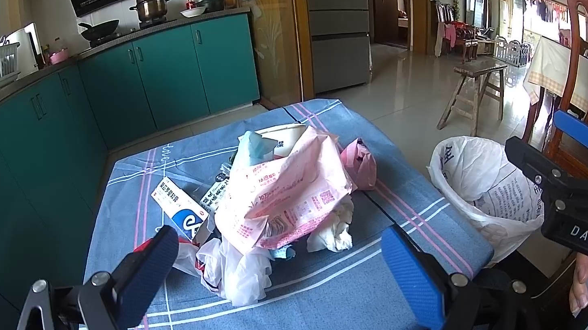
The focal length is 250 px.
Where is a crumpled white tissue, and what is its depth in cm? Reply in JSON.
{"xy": [334, 234], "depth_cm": 24.4}
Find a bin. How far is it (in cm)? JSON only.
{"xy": [479, 189], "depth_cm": 44.7}
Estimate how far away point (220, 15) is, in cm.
152.5
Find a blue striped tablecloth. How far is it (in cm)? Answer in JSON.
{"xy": [289, 322], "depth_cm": 20.1}
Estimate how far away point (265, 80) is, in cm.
183.1
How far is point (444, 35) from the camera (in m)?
3.054
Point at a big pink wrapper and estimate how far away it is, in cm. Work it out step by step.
Position in the image: (289, 197)
Endpoints: (219, 231), (340, 161)
Apparent span = sqrt((340 - 219)^2 + (231 - 161)^2) = 140 px
Actual span: about 13.2 cm
Distance from the camera = focal length * actual span / apparent span = 250 * 13.2 / 140 = 23.6 cm
